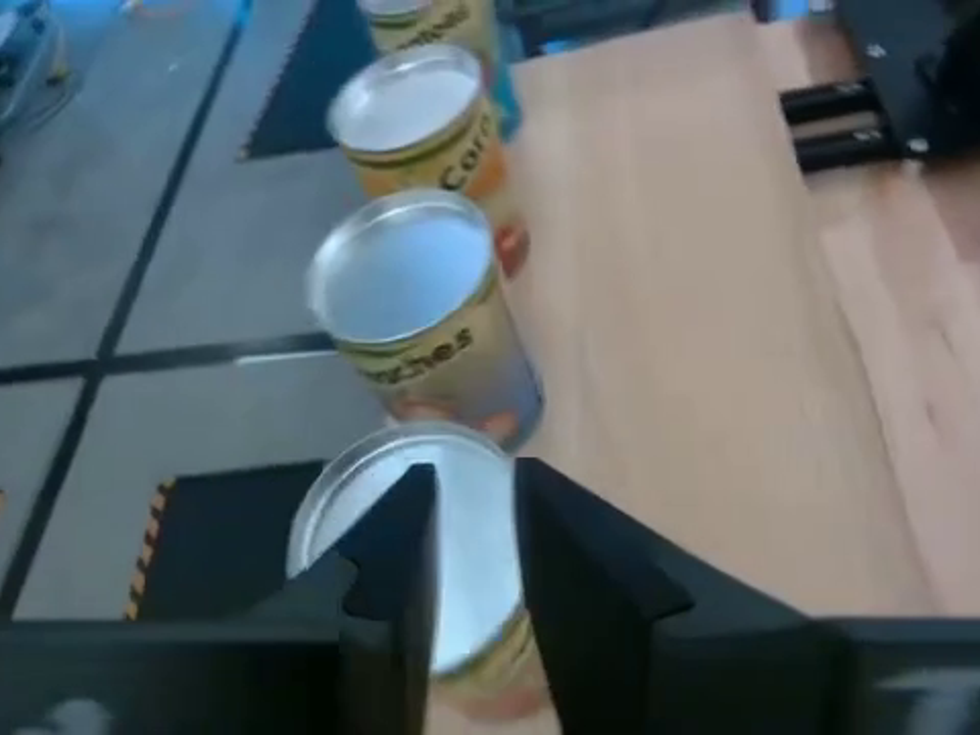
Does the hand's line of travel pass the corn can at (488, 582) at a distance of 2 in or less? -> Yes
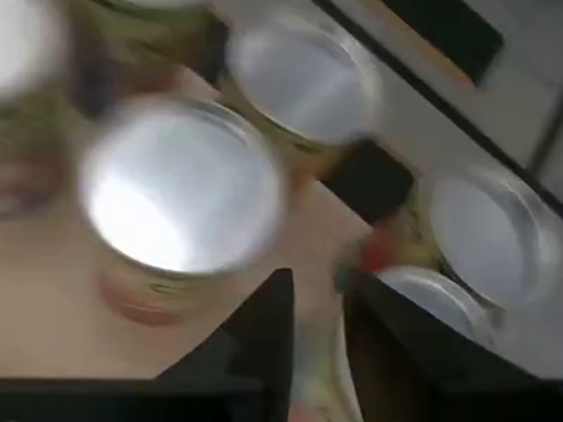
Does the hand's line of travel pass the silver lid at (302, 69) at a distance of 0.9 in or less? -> No
